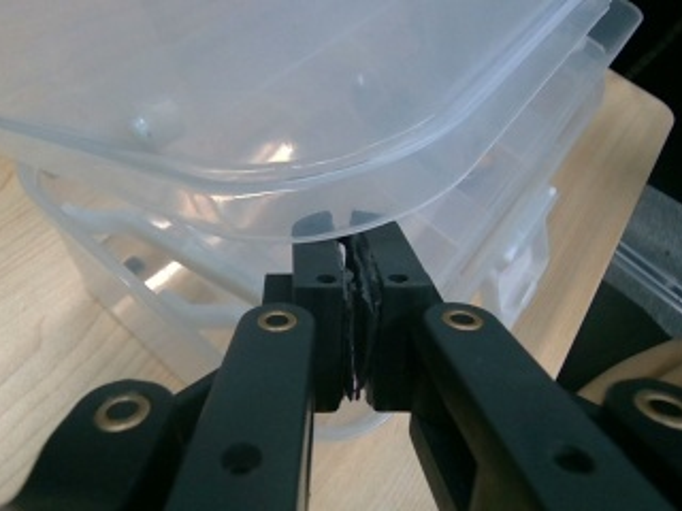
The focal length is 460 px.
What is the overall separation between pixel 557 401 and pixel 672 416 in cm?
1.6

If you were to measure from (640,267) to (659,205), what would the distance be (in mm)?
283

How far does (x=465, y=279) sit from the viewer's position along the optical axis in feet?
0.709

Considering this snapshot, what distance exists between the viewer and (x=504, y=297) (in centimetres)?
25.6

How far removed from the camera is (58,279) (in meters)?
0.259

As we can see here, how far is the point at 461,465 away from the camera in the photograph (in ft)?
0.230

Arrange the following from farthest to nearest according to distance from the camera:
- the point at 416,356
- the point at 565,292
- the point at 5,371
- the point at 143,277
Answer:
the point at 565,292 → the point at 143,277 → the point at 5,371 → the point at 416,356

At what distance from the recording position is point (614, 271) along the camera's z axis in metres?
1.312

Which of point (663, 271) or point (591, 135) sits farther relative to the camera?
point (663, 271)

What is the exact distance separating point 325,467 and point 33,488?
0.224 m

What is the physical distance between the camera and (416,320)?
0.080 m

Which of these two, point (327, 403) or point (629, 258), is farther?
point (629, 258)

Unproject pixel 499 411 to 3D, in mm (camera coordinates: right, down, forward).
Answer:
(19, 19, 58)

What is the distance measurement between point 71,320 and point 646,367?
16.82 inches

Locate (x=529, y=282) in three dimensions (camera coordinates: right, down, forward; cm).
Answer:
(10.9, 1.6, 27.7)

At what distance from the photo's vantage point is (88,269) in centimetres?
23.9

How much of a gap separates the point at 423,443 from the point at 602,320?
0.433m

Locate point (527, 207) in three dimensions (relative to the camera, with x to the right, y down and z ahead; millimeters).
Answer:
(95, -25, 244)

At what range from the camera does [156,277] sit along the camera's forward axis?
275mm

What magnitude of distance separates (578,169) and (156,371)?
1.279 feet

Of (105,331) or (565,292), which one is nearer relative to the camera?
(105,331)

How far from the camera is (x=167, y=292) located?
0.866ft

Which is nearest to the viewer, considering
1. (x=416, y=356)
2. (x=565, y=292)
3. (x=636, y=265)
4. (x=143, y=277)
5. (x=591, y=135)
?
(x=416, y=356)
